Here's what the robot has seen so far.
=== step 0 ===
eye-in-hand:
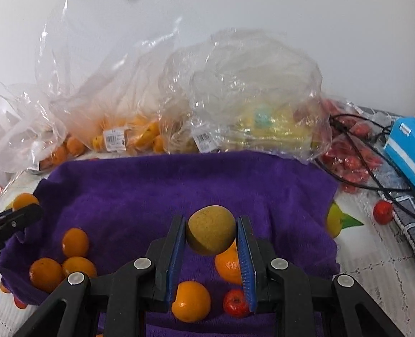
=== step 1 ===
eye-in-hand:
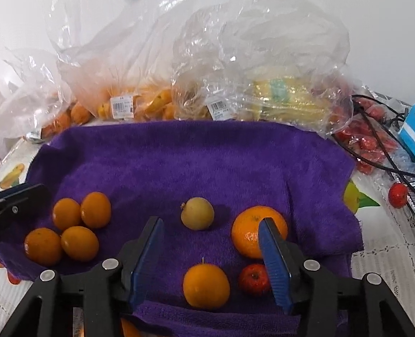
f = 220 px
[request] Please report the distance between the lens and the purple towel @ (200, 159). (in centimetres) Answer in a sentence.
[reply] Seen from the camera, the purple towel @ (200, 159) lies at a depth of 25.5 cm.
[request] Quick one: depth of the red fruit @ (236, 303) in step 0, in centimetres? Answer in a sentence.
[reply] The z-distance from the camera to the red fruit @ (236, 303) in step 0 is 14.1 cm.
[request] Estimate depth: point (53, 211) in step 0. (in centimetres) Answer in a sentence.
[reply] Point (53, 211) in step 0 lies at roughly 25.2 cm from the camera.
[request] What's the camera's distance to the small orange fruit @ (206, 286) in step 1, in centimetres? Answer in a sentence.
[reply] In camera coordinates, the small orange fruit @ (206, 286) in step 1 has a depth of 12.7 cm.
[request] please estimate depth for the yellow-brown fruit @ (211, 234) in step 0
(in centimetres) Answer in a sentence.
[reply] The distance from the camera to the yellow-brown fruit @ (211, 234) in step 0 is 10.5 cm.
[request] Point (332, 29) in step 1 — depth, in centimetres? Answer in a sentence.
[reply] In camera coordinates, point (332, 29) in step 1 has a depth of 11.6 cm.
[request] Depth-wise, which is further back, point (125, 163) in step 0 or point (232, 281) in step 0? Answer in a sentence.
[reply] Of point (125, 163) in step 0 and point (232, 281) in step 0, the more remote from the camera is point (125, 163) in step 0.
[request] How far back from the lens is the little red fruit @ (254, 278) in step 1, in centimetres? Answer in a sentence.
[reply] The depth of the little red fruit @ (254, 278) in step 1 is 13.4 cm.
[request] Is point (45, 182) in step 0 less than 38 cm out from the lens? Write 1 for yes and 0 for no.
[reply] 1
